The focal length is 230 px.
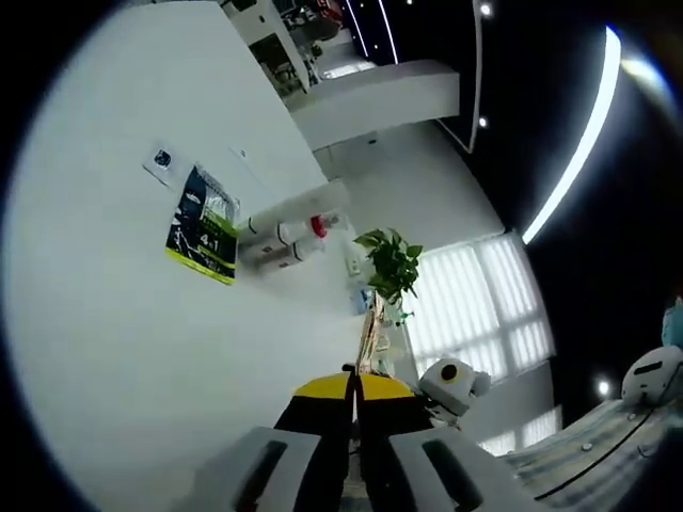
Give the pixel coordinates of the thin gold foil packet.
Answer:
[368, 338]

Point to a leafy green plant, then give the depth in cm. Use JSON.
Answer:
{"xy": [391, 264], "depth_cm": 103.6}

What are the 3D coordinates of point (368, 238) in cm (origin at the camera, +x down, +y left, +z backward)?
(-16.0, -9.2, -118.0)

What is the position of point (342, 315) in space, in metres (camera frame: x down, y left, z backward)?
(0.161, 0.032, -0.769)

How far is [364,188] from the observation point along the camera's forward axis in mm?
2998

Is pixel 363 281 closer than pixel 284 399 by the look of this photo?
No

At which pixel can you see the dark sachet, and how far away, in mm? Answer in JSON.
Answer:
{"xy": [205, 227], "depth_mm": 251}

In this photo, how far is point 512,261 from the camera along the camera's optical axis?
7.134 ft

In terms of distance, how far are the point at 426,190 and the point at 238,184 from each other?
2.851 metres

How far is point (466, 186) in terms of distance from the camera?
104.63 inches

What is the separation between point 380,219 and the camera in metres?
2.788

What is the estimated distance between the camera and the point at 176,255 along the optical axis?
0.195m

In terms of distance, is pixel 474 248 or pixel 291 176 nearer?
pixel 291 176

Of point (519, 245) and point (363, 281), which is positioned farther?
point (519, 245)

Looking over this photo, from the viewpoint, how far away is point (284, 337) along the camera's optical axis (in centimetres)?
37.6

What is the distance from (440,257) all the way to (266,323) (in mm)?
2424

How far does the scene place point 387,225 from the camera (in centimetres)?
273.6

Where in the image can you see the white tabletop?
[128, 363]

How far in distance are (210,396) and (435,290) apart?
241.6 centimetres

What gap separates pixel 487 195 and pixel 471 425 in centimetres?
282.6

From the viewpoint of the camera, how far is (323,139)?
2629 mm
